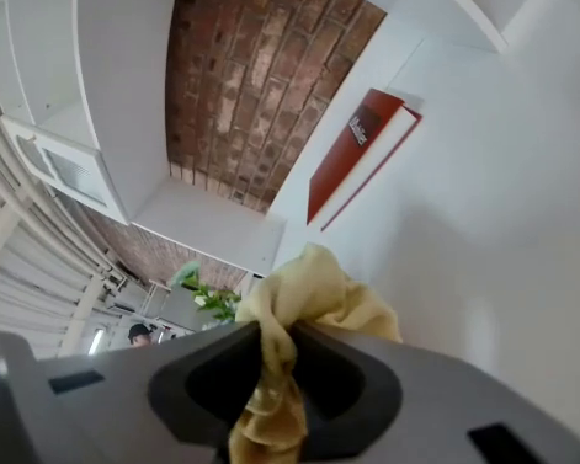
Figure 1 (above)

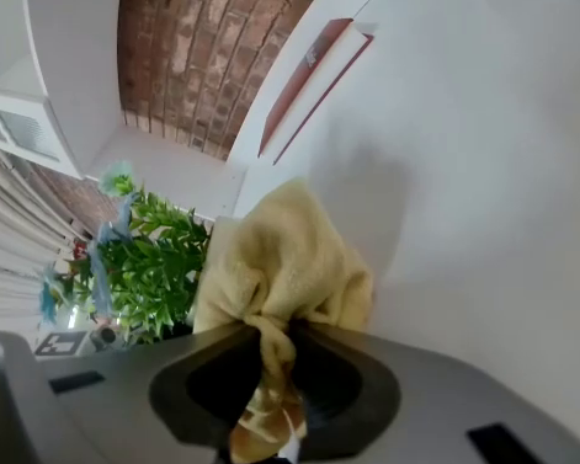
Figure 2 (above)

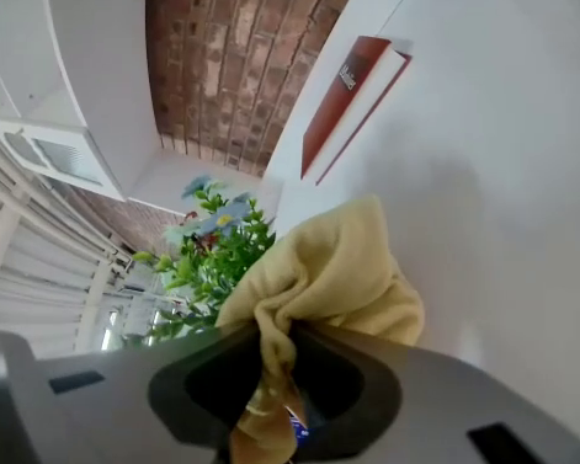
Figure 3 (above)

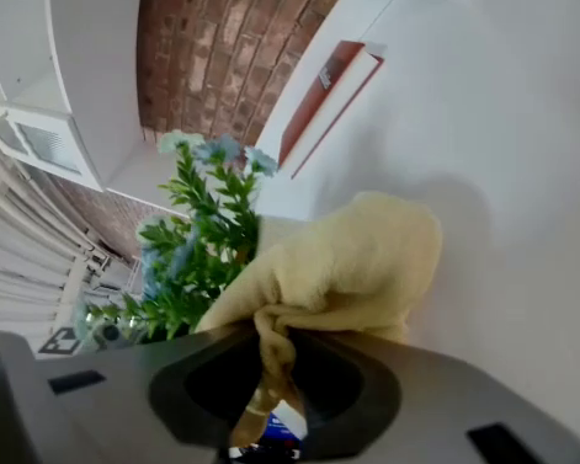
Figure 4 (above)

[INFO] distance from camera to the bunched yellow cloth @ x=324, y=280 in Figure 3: 0.092 m
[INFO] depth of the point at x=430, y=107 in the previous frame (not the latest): 0.137 m
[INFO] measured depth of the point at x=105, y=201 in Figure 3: 1.211 m
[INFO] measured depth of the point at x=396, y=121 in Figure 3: 0.180 m
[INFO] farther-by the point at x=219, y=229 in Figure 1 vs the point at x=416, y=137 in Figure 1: 0.426 m
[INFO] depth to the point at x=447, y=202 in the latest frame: 0.097 m
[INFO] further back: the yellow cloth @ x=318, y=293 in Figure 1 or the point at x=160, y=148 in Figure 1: the point at x=160, y=148 in Figure 1
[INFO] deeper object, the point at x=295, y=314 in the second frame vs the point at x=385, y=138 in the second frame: the point at x=385, y=138 in the second frame
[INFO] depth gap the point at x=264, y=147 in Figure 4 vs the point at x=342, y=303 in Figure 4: 0.463 m
